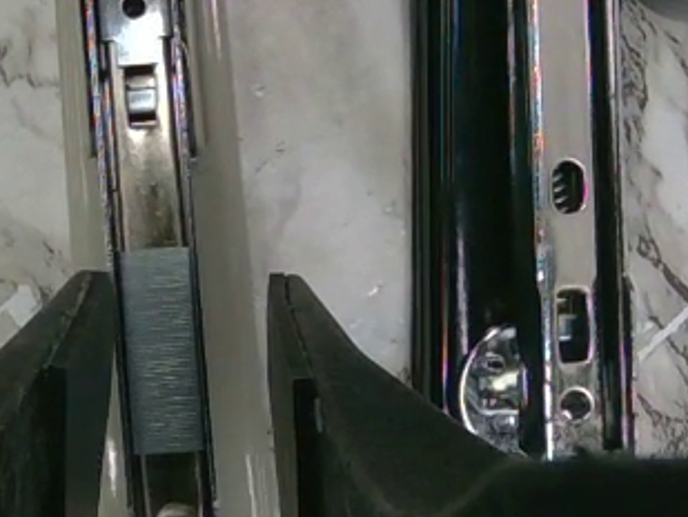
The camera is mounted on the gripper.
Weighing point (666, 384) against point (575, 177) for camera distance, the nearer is point (575, 177).
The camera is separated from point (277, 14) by 7.4 inches.
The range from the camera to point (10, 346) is 4.3 inches.
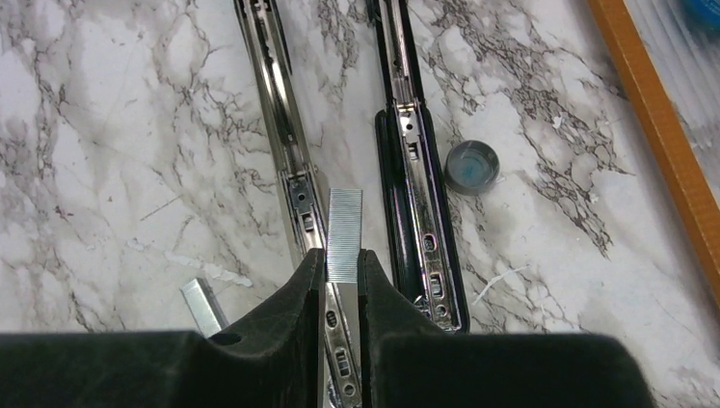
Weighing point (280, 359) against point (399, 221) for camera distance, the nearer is point (280, 359).
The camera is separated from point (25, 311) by 10.3 inches.
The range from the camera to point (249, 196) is 10.8 inches.
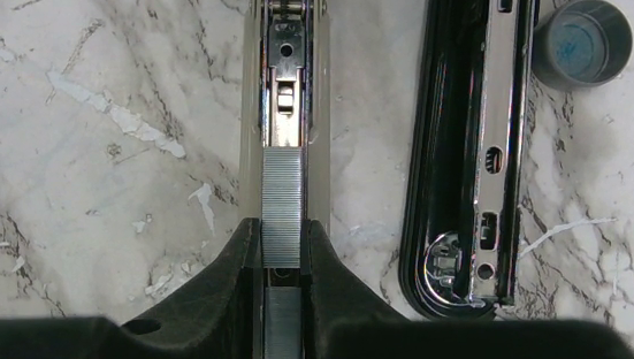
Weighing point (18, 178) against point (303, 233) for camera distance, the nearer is point (303, 233).
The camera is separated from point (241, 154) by 7.5 inches.
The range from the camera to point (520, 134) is 6.6 inches.
